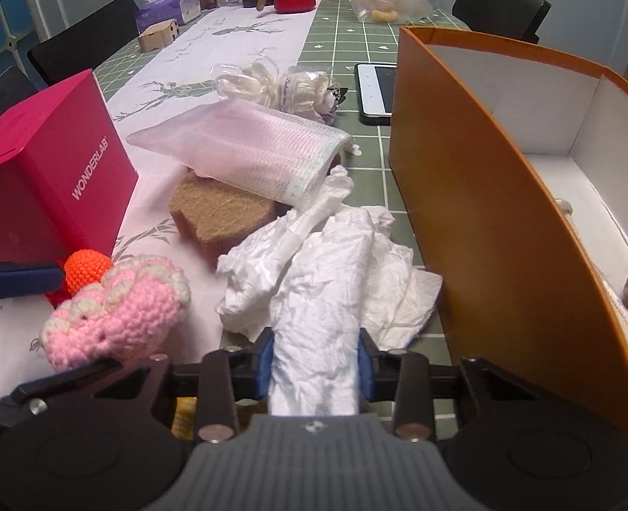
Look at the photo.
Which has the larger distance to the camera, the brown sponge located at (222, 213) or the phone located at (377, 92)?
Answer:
phone
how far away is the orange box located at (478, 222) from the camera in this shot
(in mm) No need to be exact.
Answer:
134
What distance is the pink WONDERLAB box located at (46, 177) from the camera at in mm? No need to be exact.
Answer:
155
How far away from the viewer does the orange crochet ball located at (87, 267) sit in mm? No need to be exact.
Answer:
180
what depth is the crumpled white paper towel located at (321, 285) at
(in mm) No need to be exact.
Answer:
139
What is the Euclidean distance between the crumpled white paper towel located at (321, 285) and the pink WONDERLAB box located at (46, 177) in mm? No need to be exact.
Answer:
179
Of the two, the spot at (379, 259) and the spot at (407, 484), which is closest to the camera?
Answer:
spot at (407, 484)
